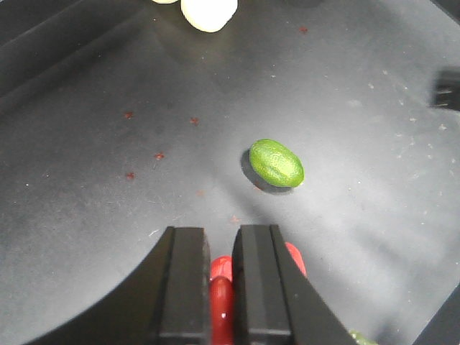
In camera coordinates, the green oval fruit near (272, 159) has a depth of 0.463 m.
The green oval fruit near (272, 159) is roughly 0.052 m across.
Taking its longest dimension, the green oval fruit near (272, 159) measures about 0.081 m.
